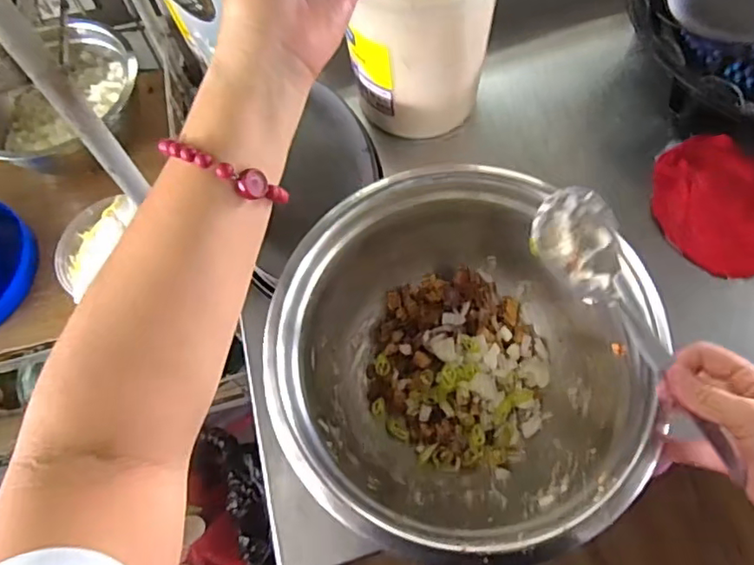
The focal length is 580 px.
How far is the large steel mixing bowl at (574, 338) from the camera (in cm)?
47.9
